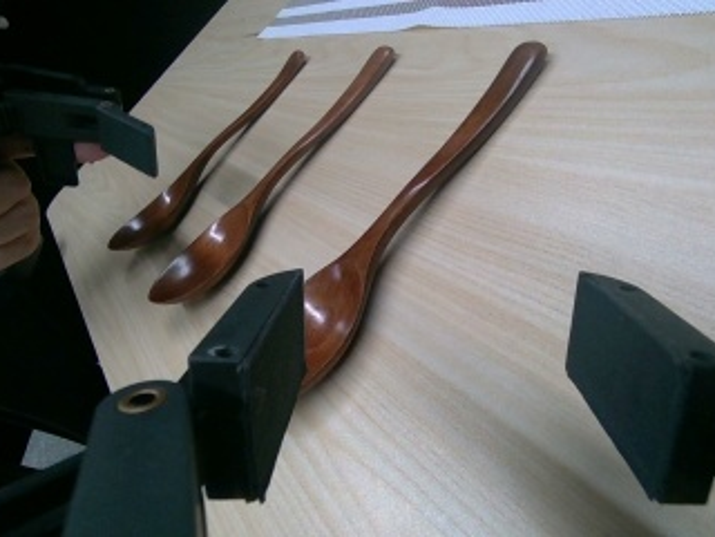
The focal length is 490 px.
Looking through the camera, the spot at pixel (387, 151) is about 0.23 m away.
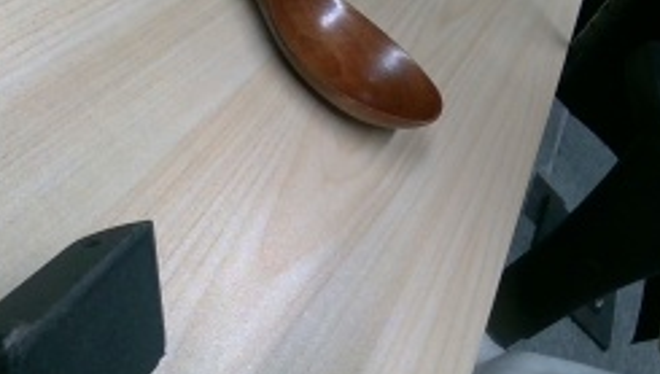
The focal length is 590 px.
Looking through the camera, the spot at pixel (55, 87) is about 0.14 m away.
